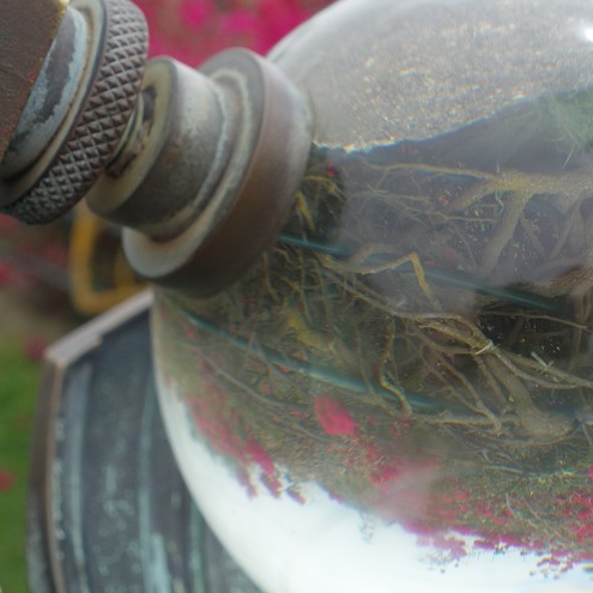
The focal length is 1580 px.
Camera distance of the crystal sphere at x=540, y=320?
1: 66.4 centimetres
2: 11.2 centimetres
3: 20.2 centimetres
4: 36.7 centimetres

3

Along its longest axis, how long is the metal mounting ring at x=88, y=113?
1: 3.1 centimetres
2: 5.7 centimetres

1

